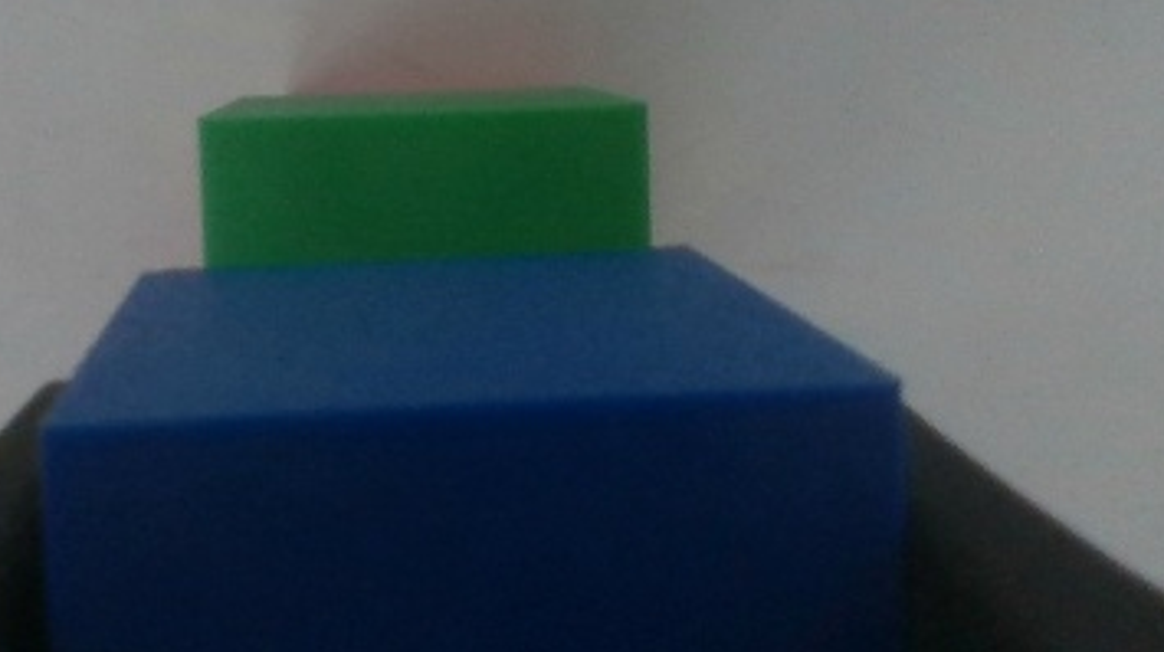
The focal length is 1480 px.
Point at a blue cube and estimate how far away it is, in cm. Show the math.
Position in the image: (519, 479)
Edges: (44, 473), (903, 473)
Size in pixels = 903 - 44 = 859 px
Actual size: about 5.6 cm
Depth = focal length * actual size / size in pixels = 1480 * 5.6 / 859 = 9.6 cm
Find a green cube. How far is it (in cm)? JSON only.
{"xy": [454, 172], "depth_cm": 20.8}
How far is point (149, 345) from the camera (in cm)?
13.7
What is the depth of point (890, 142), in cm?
26.2
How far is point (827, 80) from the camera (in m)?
0.26
